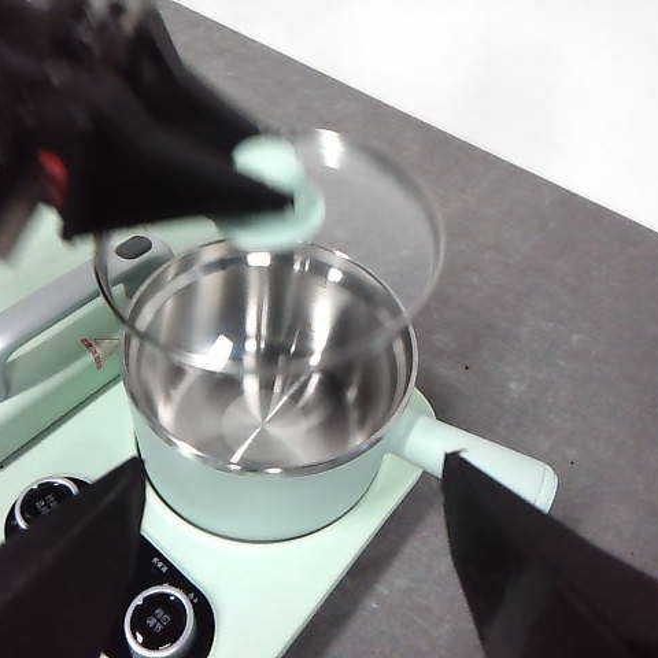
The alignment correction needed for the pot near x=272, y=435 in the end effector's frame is 0.014 m left and 0.129 m down.
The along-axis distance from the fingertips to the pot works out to 0.228 m.
